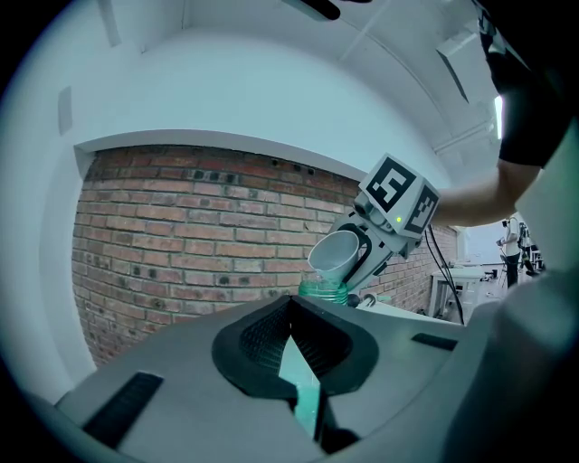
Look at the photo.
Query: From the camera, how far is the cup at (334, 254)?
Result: approx. 0.216 meters
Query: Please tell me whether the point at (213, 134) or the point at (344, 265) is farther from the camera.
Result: the point at (213, 134)
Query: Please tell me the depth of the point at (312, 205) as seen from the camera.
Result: approx. 0.643 meters
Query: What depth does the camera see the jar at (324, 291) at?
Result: approx. 0.157 meters
